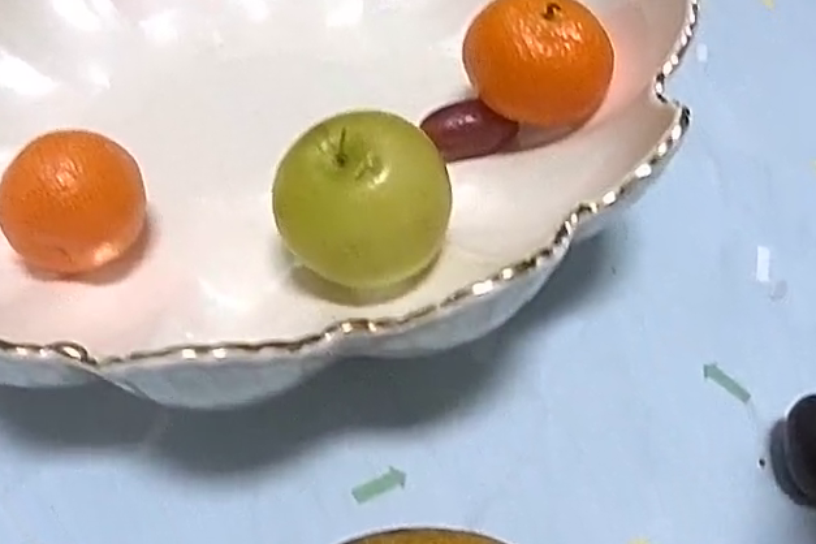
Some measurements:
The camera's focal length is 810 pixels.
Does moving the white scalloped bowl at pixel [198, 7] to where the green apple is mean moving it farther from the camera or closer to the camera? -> Closer
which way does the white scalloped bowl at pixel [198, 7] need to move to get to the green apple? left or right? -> Right
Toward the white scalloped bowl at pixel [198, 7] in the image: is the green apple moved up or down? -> Up
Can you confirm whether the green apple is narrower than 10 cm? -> Yep
